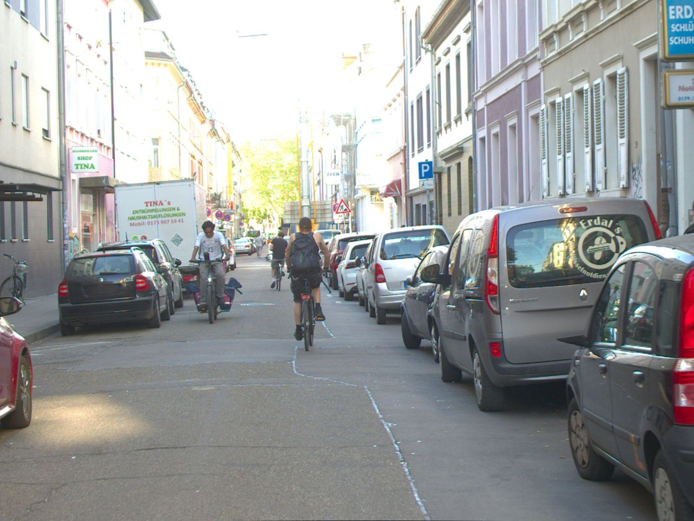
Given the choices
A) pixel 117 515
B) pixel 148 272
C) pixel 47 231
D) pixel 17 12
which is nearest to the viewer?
pixel 117 515

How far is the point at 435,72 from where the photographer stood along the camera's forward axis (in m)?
55.1

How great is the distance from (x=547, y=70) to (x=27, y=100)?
13.2 metres

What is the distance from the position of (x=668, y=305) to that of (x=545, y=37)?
2546 cm

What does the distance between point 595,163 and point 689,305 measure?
20.3 metres

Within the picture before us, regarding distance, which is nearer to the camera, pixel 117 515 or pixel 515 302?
pixel 117 515

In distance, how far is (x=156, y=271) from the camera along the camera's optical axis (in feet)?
84.2

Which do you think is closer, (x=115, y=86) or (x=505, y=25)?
(x=505, y=25)

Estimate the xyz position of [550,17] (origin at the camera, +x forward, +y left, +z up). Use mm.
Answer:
(31861, -4371, 5174)

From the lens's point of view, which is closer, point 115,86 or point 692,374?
point 692,374

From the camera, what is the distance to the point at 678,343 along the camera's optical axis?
23.3ft

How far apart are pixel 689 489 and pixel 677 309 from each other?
84 centimetres

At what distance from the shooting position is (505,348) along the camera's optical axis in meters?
12.4

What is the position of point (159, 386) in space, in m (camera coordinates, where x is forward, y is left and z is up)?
(15.27, 1.92, -1.28)

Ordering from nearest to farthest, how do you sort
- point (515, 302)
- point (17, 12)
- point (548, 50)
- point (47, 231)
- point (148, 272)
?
1. point (515, 302)
2. point (148, 272)
3. point (548, 50)
4. point (17, 12)
5. point (47, 231)

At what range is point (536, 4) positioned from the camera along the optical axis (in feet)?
108

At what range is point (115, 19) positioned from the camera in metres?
55.2

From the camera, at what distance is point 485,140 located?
137 ft

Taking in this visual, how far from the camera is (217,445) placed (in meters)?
10.9

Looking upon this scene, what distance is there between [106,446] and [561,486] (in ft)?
12.2

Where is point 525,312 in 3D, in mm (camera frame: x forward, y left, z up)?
(12356, -1490, -428)

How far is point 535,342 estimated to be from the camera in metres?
12.4

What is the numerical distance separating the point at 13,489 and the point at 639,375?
4.14 meters
